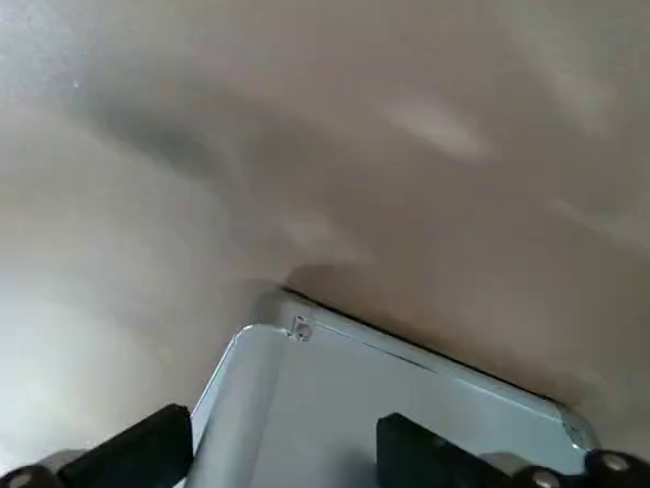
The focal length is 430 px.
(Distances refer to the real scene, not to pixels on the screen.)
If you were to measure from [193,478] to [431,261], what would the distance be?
102 millimetres

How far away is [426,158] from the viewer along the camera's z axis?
12.9 centimetres

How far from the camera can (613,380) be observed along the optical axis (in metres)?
0.18

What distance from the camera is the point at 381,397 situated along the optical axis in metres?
0.15

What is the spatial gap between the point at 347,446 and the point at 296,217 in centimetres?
7.7

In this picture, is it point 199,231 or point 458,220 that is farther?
point 199,231

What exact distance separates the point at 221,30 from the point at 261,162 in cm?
4.1

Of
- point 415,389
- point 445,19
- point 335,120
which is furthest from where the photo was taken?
point 415,389

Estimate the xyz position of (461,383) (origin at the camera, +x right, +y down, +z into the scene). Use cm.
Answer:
(5.4, 5.5, 17.0)

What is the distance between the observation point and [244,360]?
0.468 ft

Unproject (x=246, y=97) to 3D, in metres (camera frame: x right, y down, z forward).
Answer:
(-0.023, -0.044, 0.126)

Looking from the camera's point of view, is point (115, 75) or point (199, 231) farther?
point (199, 231)

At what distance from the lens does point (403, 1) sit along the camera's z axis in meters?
0.10

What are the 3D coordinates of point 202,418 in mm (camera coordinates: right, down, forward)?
(-45, 64, 157)

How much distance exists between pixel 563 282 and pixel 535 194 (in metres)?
0.04

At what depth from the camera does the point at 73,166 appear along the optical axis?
0.15m

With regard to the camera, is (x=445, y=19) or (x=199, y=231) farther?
(x=199, y=231)

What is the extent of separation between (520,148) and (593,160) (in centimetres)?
2.0

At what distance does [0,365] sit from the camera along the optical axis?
0.834 feet

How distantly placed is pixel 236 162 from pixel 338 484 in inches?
4.15

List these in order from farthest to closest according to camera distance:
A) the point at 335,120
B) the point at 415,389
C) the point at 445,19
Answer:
the point at 415,389 → the point at 335,120 → the point at 445,19

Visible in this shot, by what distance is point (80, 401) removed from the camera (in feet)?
0.87

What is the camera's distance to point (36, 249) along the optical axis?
183 mm
